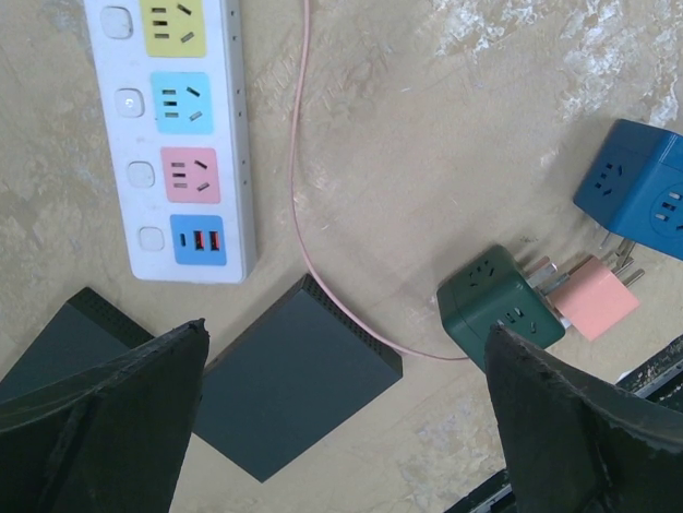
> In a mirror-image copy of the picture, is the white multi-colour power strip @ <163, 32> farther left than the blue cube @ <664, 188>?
no
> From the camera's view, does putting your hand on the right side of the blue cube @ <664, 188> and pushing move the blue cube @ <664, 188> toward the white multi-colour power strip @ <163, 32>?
yes
